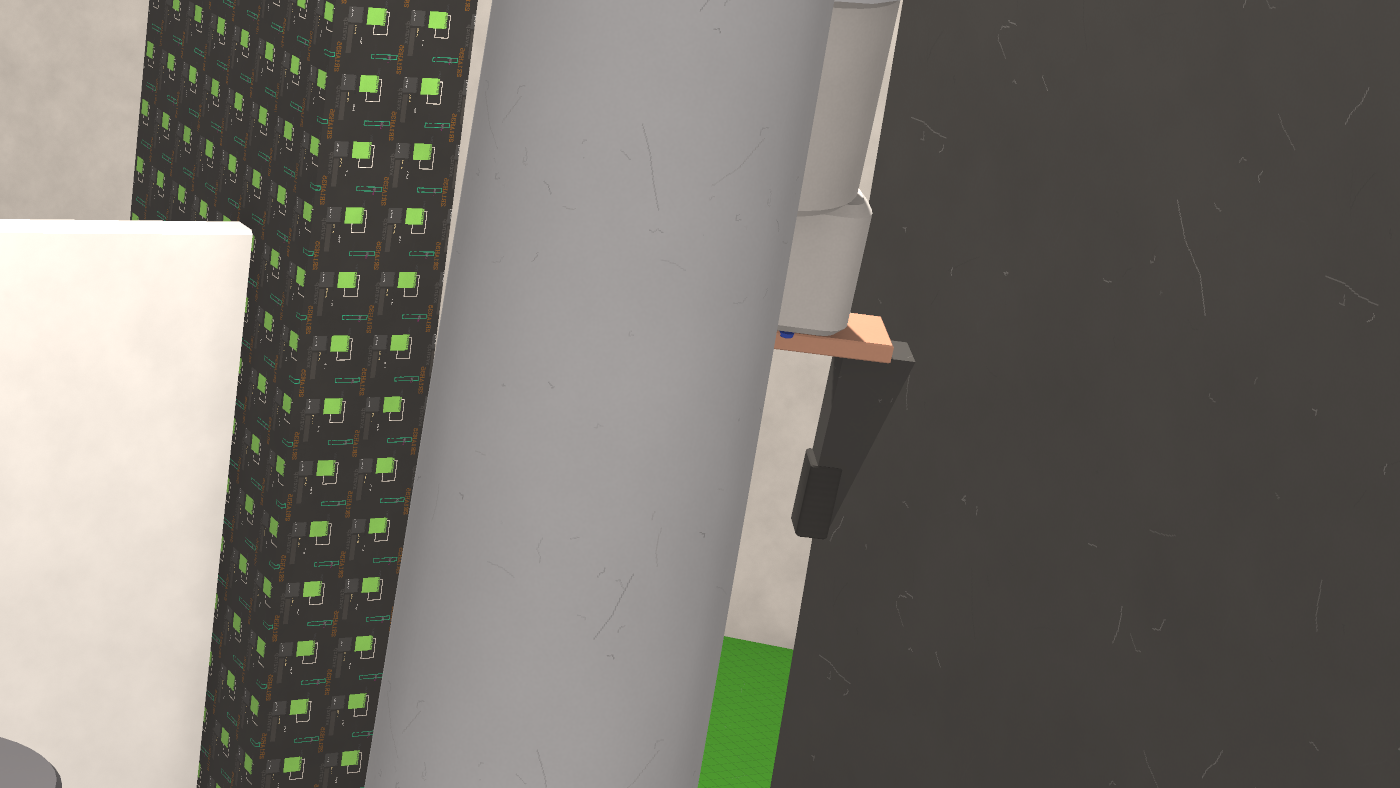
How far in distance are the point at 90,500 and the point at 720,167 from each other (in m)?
2.026

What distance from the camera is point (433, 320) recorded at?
242.5cm

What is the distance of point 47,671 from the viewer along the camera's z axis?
2474mm

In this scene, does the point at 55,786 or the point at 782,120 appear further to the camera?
the point at 55,786

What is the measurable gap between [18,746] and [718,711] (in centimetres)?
270.1

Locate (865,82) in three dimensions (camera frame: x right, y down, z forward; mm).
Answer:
(47, -89, 733)

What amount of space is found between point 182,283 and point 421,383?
0.797 feet

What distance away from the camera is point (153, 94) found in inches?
104.49

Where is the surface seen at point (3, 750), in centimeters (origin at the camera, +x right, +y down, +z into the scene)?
(-24.7, 12.7, 91.4)

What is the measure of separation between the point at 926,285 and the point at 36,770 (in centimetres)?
43.9

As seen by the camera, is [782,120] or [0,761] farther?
[0,761]

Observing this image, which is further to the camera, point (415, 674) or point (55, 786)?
point (55, 786)

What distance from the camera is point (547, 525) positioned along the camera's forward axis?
1.671 ft

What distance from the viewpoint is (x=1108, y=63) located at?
3.358ft

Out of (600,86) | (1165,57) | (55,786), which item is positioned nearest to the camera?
(600,86)

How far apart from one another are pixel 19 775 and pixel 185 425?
5.237 ft

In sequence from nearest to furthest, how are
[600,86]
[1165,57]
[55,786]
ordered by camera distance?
1. [600,86]
2. [55,786]
3. [1165,57]

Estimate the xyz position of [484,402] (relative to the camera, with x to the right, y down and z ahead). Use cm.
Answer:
(-4.3, 0.2, 51.5)

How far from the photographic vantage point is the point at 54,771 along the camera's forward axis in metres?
0.904

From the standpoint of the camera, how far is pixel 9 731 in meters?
2.473

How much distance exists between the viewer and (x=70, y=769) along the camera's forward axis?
2.520m

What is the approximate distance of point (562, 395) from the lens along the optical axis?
0.508 m

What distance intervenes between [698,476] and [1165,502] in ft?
1.700
